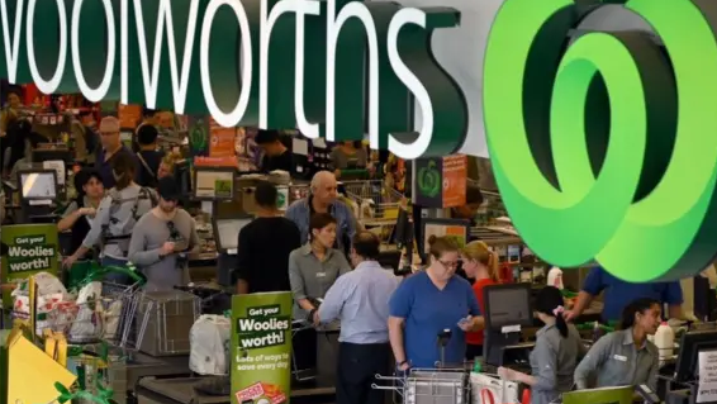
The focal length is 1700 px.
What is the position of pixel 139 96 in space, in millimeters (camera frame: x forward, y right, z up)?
(6652, -853, 410)

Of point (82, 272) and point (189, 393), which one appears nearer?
point (189, 393)

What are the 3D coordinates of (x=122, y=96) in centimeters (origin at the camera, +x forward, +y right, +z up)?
(672, -93, 41)

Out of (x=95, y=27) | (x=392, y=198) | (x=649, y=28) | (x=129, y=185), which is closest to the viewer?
(x=649, y=28)

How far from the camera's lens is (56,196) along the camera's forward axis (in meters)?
15.0

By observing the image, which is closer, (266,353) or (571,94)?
(571,94)

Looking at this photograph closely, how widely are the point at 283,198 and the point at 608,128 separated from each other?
35.6 ft

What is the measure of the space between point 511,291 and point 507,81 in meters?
6.10

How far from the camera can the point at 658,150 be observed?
4071 mm

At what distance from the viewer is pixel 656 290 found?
11.0 m

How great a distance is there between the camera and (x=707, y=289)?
12.8m

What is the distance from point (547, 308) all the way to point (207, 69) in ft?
12.7

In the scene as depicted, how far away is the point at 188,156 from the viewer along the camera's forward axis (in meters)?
19.1

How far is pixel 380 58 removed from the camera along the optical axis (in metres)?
5.21

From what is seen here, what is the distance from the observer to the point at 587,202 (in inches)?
168

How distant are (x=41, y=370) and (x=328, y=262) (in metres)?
2.24

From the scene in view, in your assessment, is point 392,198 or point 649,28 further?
point 392,198

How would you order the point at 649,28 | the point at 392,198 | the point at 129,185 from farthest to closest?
the point at 392,198, the point at 129,185, the point at 649,28

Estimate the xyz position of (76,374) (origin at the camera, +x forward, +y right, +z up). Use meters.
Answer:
(9.36, -1.55, -0.95)

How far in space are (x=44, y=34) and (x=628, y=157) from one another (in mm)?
3699

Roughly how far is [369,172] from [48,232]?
6.27m

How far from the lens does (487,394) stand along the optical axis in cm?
886

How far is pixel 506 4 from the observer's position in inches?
180
